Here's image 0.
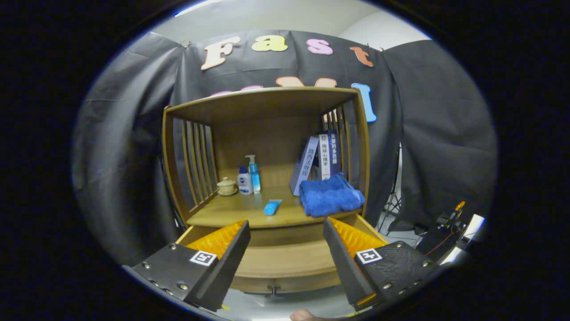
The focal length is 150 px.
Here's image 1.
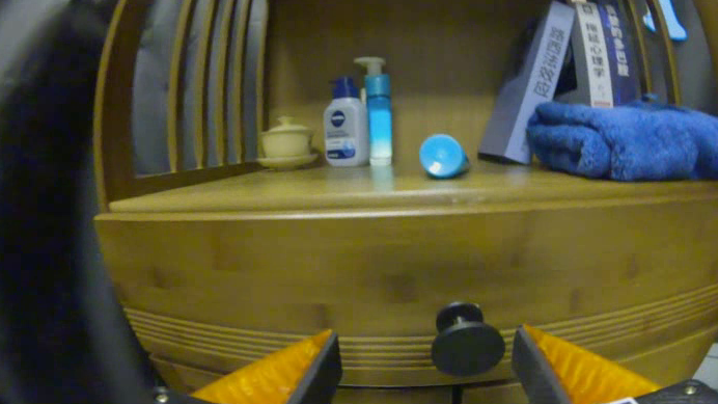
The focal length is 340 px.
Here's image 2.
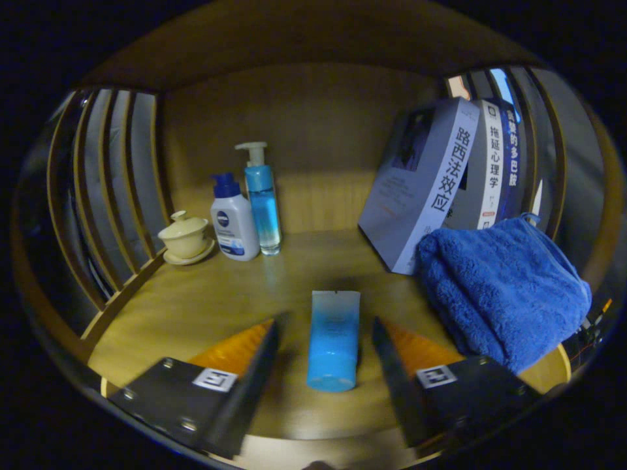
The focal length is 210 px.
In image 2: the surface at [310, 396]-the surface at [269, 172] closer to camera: the surface at [310, 396]
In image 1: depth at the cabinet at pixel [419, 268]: 0.18 meters
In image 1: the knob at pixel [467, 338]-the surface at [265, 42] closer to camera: the knob at pixel [467, 338]
